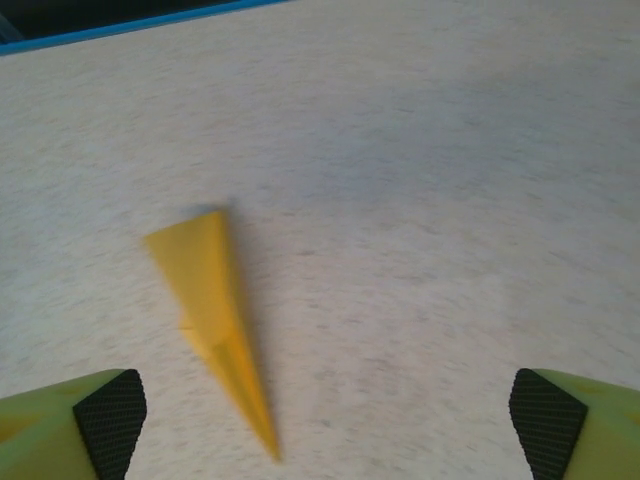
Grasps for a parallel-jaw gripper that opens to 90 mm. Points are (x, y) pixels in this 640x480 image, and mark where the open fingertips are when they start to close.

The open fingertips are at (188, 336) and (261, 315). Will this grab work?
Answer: Yes

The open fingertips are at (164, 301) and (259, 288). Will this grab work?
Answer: Yes

